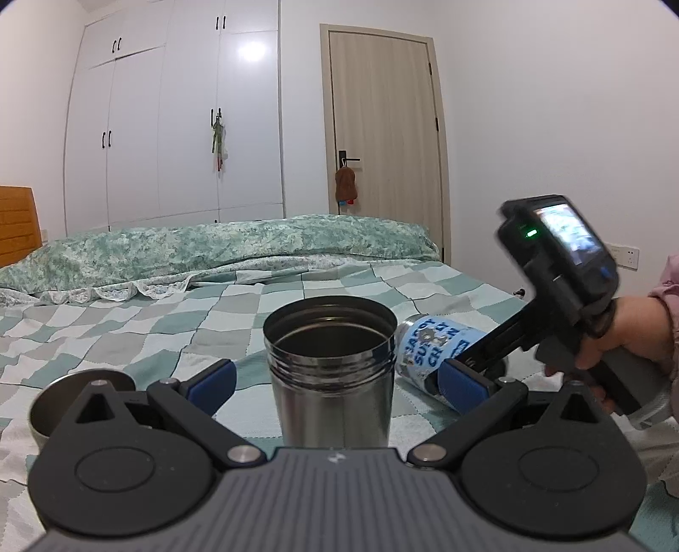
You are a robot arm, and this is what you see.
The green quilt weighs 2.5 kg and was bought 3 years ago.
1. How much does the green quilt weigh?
2.5 kg
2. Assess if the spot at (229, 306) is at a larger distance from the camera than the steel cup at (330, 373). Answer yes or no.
yes
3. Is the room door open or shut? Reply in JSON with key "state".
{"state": "shut"}
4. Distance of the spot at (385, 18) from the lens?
Roughly 183.9cm.
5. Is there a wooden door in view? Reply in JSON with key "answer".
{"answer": "yes"}
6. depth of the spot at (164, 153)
177.4cm, roughly.
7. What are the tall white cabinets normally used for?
Storing clothes and belongings
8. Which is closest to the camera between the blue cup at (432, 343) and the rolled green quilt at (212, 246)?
Looks like the blue cup.
